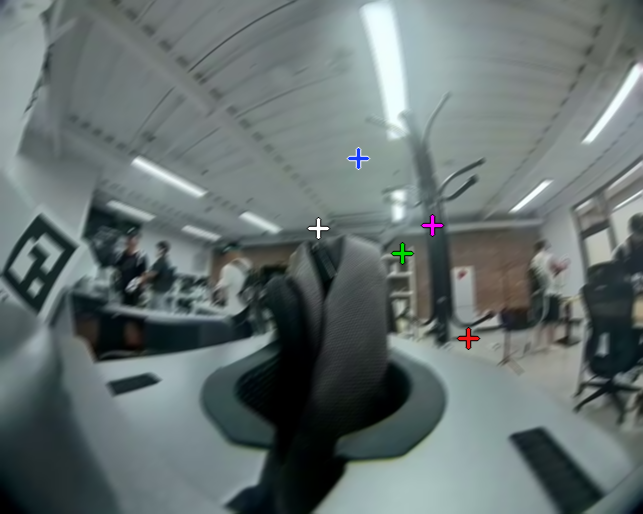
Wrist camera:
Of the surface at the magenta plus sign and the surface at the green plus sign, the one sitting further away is the surface at the green plus sign.
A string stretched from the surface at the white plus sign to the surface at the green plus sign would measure 2.2 meters.
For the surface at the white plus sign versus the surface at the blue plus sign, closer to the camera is the surface at the blue plus sign.
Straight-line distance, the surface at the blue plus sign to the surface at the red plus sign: 4.1 meters.
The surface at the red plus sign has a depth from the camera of 3.0 meters.
